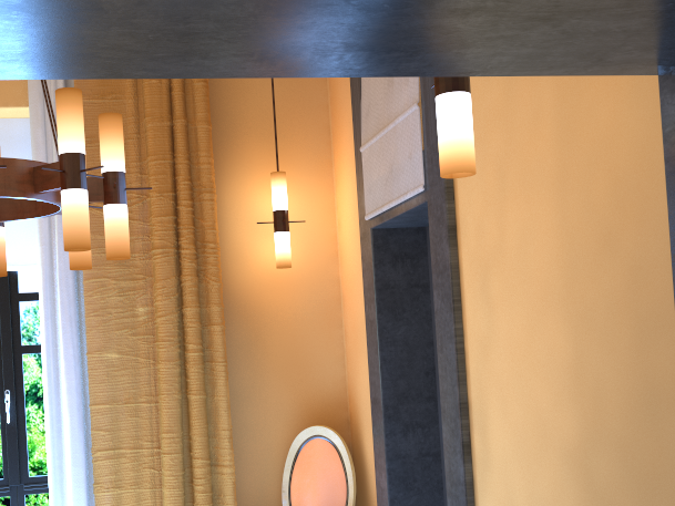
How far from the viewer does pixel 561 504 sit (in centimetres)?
310

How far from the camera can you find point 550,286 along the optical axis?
10.3ft

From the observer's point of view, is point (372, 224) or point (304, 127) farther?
point (304, 127)

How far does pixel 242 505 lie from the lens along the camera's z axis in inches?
214

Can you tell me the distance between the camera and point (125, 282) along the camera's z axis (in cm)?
528

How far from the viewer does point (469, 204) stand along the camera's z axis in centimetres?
378

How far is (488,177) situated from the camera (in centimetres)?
360

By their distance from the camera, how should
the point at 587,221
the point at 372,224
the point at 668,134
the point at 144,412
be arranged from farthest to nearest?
the point at 144,412 > the point at 372,224 > the point at 587,221 > the point at 668,134

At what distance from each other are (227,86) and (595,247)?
328 centimetres

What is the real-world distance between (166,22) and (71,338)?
152 inches

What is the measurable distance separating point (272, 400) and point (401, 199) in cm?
171

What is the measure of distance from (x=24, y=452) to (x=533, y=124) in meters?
3.60

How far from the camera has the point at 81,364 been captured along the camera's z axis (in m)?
5.25

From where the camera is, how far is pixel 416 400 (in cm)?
491

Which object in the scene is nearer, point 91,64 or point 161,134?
point 91,64

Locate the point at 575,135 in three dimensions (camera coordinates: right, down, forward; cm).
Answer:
(70, -34, 296)

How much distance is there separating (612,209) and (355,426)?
306 cm

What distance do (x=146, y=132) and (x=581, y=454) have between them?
3227mm

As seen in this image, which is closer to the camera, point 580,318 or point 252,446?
point 580,318

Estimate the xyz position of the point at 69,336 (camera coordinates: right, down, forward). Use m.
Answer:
(-1.43, 0.44, 5.17)

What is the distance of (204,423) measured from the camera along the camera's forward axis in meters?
5.23

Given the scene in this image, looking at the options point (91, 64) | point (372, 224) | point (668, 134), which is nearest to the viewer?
point (91, 64)

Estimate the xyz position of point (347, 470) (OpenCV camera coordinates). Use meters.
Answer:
(0.06, 1.19, 5.31)
